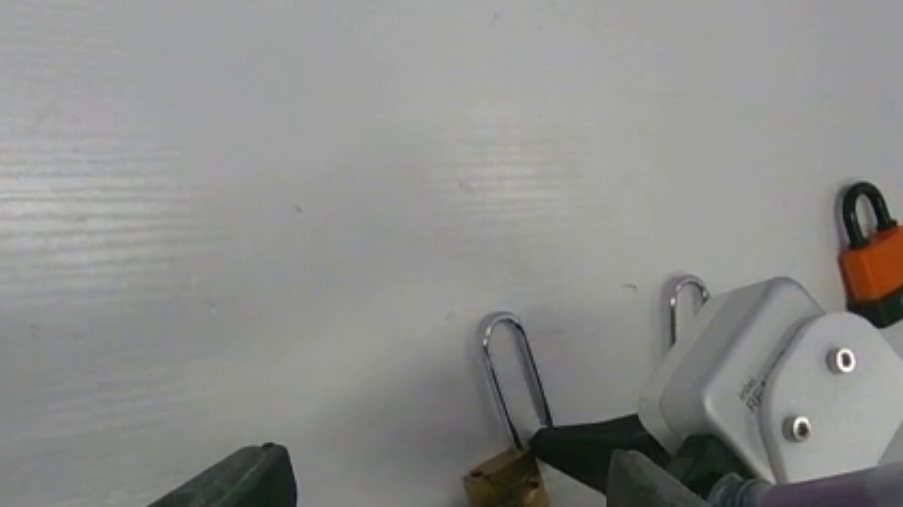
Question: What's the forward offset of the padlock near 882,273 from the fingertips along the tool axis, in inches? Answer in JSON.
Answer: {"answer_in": 9.0}

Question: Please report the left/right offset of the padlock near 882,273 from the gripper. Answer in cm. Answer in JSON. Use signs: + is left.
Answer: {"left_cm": -21.1}

